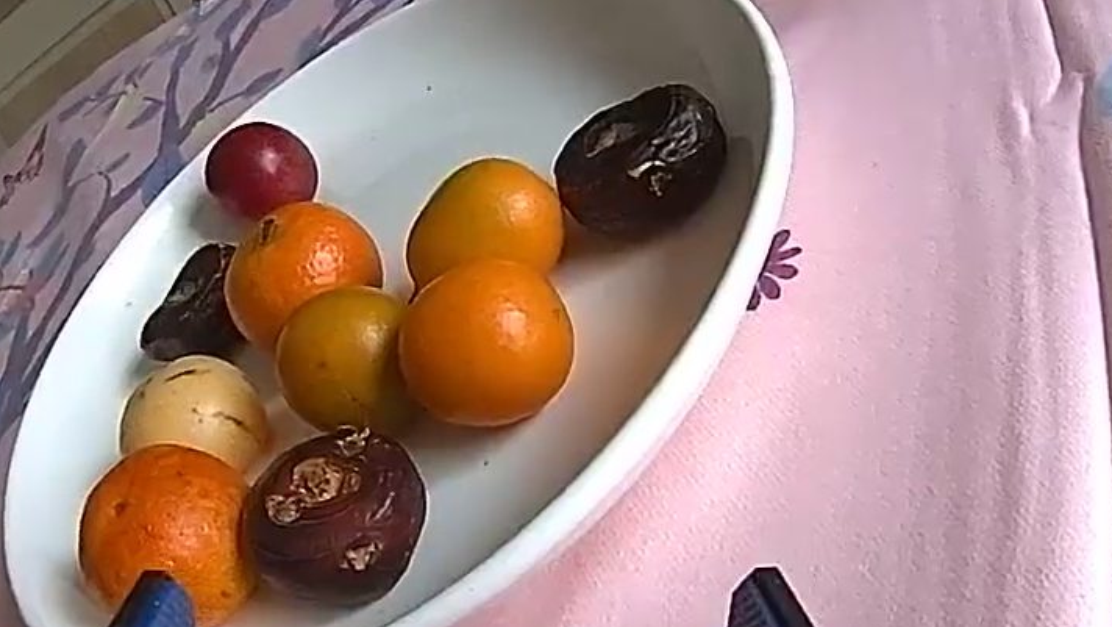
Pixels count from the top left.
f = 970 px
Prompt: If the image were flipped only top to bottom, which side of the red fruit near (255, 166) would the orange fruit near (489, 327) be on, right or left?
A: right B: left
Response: A: right

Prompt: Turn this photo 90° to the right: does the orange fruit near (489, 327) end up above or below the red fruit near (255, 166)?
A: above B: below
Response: B: below

